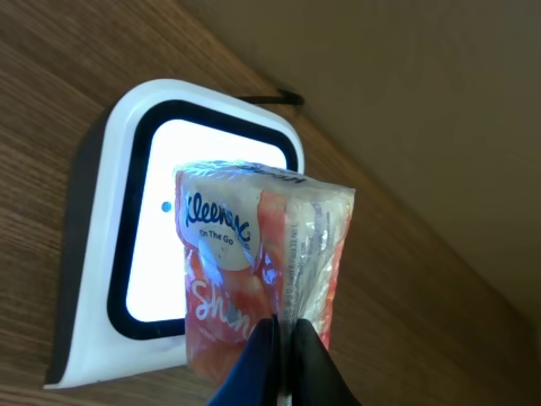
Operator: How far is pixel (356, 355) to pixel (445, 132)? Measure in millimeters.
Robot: 196 mm.
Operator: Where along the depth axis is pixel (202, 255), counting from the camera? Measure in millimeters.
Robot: 115 mm.
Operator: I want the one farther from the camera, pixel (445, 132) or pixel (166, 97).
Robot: Pixel (445, 132).
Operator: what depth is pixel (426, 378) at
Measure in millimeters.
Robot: 370 mm.
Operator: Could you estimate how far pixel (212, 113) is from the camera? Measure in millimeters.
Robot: 139 mm.
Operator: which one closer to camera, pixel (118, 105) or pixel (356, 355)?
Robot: Pixel (118, 105).
